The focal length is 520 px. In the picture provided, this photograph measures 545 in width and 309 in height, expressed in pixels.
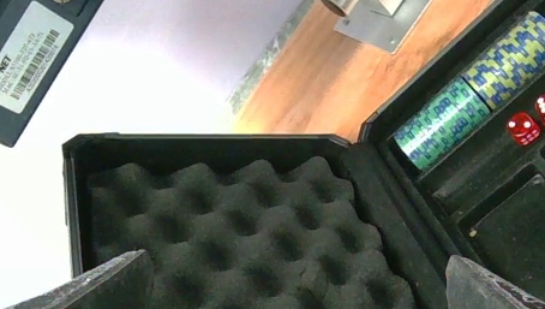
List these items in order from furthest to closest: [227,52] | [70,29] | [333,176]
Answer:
[227,52], [333,176], [70,29]

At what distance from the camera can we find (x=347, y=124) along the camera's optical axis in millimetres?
494

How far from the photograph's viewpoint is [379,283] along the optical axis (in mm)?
331

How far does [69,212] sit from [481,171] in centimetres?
28.4

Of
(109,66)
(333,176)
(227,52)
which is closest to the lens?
(333,176)

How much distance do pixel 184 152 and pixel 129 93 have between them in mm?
288

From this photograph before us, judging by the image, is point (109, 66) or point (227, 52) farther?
point (227, 52)

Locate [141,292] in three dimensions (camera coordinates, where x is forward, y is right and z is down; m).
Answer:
(0.143, -0.036, 0.038)

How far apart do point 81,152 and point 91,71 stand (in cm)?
29.6

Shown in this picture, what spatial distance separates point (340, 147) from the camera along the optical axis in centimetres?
42.2

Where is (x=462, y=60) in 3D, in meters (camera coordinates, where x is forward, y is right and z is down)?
(0.402, 0.150, -0.073)

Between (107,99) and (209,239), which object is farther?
(107,99)

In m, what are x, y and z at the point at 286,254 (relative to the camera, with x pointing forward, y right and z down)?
(0.337, 0.010, 0.066)

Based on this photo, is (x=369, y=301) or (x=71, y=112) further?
(x=71, y=112)

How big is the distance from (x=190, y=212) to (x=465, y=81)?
0.730 ft

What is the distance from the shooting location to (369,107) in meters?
0.485

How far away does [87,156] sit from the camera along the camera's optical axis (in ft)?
1.137

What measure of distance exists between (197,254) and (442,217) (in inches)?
6.95

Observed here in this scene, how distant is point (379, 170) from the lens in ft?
1.291

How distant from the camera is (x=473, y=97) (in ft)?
1.225

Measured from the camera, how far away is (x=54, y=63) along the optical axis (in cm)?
26.0

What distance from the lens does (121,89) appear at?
2.085ft

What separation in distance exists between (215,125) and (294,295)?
395mm
